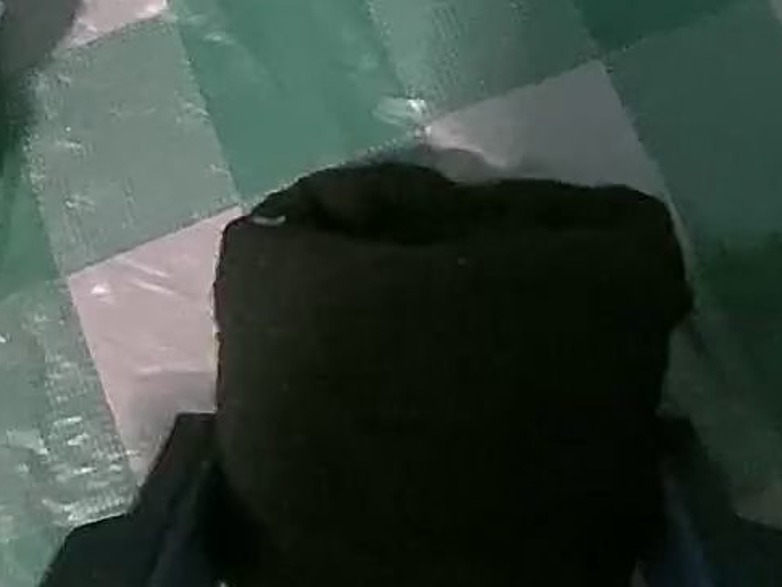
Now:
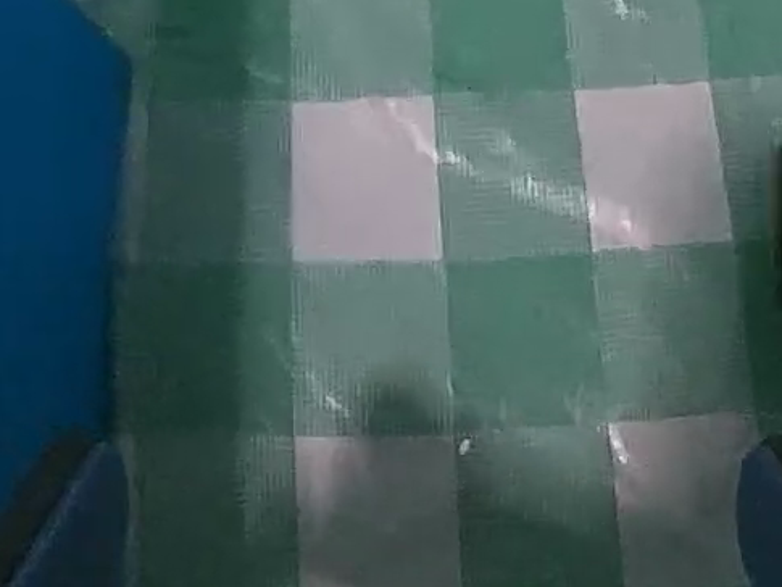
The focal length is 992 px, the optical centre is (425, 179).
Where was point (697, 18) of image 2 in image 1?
out of view
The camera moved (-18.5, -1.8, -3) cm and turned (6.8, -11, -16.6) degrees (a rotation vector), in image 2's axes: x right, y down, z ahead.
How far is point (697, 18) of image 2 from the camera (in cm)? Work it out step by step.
Match in image 1: out of view, so can't triangulate
Depth by eye ≈ 20.8 cm
